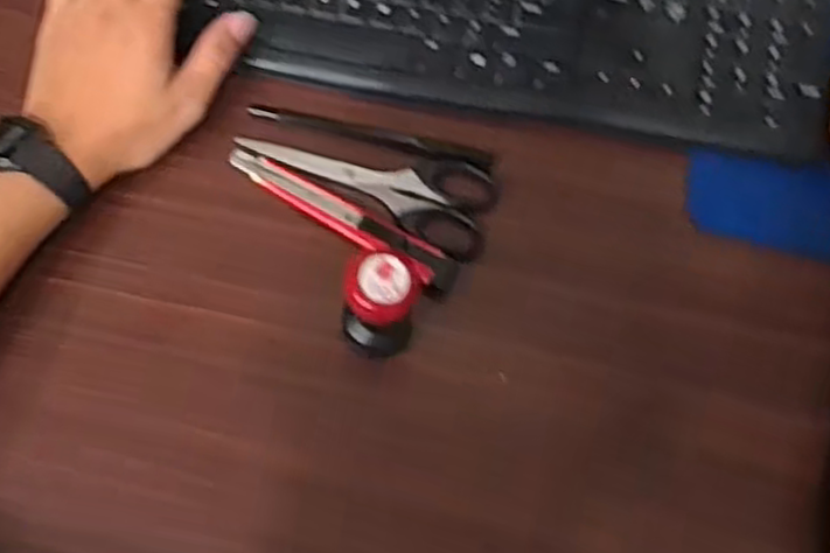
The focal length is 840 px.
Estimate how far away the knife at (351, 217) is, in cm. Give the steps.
Edge pixels: (234, 150), (451, 284)
Physical size parallel to the image plane ~ 14.6 cm
Apparent size = sqrt((451 - 234)**2 + (284 - 150)**2) = 255 px
Distance = focal length * physical size / apparent size = 840 * 14.6 / 255 = 48.1 cm
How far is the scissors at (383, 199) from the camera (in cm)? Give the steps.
Edge pixels: (247, 138), (473, 260)
Physical size parallel to the image plane ~ 15.0 cm
Apparent size = sqrt((473 - 247)**2 + (260 - 138)**2) = 257 px
Distance = focal length * physical size / apparent size = 840 * 15.0 / 257 = 49.0 cm
